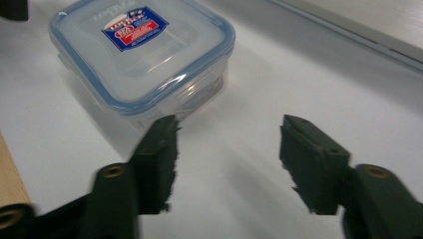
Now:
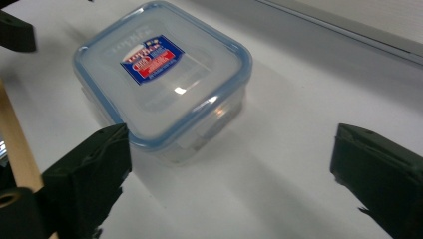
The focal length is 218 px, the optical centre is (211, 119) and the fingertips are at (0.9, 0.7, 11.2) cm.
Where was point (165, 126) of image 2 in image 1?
[146, 90]
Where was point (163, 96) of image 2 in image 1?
[145, 62]
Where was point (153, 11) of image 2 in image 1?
out of view
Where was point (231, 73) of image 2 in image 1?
[214, 44]
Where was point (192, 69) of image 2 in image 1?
[175, 39]
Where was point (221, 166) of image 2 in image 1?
[201, 139]
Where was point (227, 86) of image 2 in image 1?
[210, 55]
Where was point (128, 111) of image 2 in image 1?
[107, 75]
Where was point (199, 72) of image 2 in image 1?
[182, 42]
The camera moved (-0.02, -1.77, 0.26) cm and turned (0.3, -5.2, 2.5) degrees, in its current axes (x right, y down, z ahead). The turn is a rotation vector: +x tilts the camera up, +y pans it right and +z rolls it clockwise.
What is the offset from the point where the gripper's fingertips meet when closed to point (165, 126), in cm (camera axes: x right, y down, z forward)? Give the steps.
In image 1: (146, 90)
Lens distortion: small
Corrected for the turn = (146, 90) rotated by (-0.3, 5.2, -2.5) degrees = (166, 94)
Parallax in y = 94 − 126 = -32 px
Pixels from centre = 94 − 119 = -25 px
Depth = (focal length × move down − pixels from centre × move ahead) ÷ parallax = (218 × (-1.77) − (-25) × 0.26) ÷ (-32) = (-385.86 − (-6.5)) ÷ (-32) = -379.36 ÷ (-32) = 11.9 cm
Right of the camera = (x − centre x) × depth ÷ focal length = (165 − 211) × 11.9 ÷ 218 = -2.5 cm
Down from the camera = (y − centre y) × depth ÷ focal length = (126 − 119) × 11.9 ÷ 218 = 0.4 cm
Offset = (right, down, depth) − fingertips = (-2.5, 0.4, 11.9) − (0.9, 0.7, 11.2) = (-3.4, -0.3, 0.7) cm
Between the fingers? maybe
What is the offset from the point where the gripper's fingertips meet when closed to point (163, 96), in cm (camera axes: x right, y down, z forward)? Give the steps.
In image 1: (145, 62)
Lens distortion: small
Corrected for the turn = (145, 62) rotated by (-0.3, 5.2, -2.5) degrees = (164, 67)
Parallax in y = 67 − 96 = -29 px
Pixels from centre = 67 − 119 = -52 px
Depth = (focal length × move down − pixels from centre × move ahead) ÷ parallax = (218 × (-1.77) − (-52) × 0.26) ÷ (-29) = (-385.86 − (-13.52)) ÷ (-29) = -372.34 ÷ (-29) = 12.8 cm
Right of the camera = (x − centre x) × depth ÷ focal length = (163 − 211) × 12.8 ÷ 218 = -2.8 cm
Down from the camera = (y − centre y) × depth ÷ focal length = (96 − 119) × 12.8 ÷ 218 = -1.4 cm
Offset = (right, down, depth) − fingertips = (-2.8, -1.4, 12.8) − (0.9, 0.7, 11.2) = (-3.7, -2.1, 1.6) cm
Between the fingers? no
